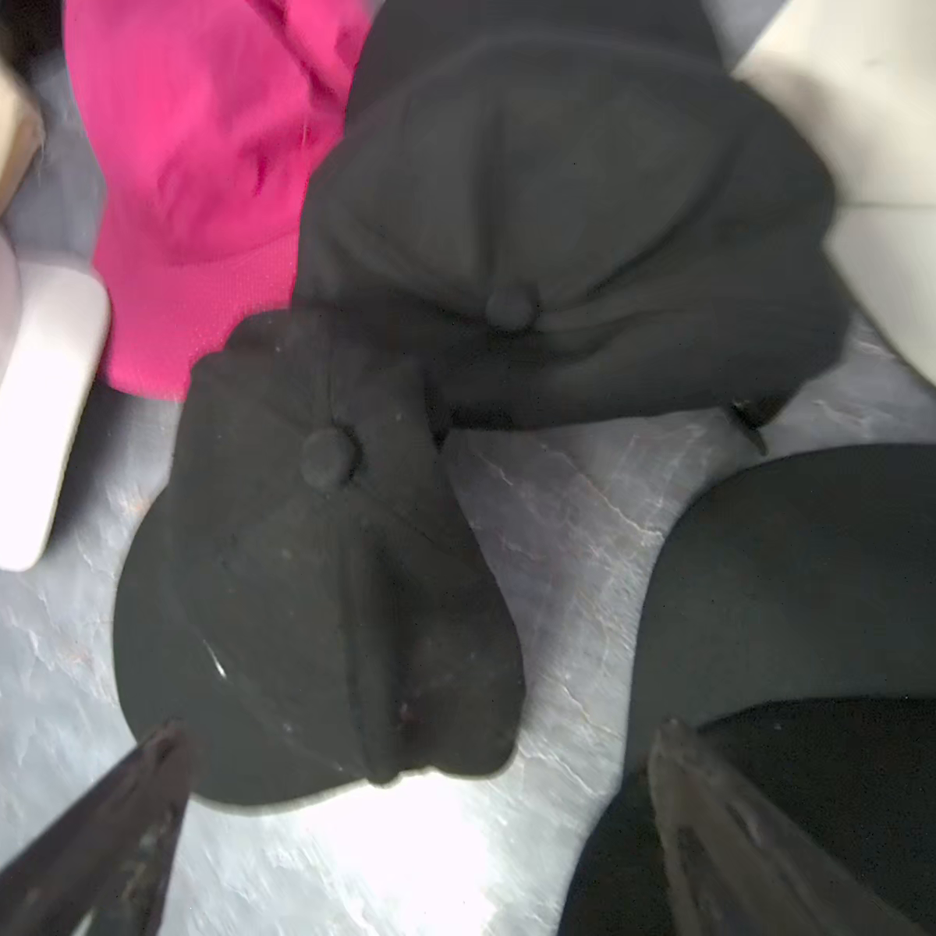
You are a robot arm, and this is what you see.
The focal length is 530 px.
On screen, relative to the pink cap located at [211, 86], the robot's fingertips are lower.
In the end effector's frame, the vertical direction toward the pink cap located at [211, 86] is up.
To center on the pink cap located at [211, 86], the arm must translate left.
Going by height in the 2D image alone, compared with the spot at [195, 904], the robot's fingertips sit higher.
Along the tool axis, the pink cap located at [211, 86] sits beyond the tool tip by 23 cm.
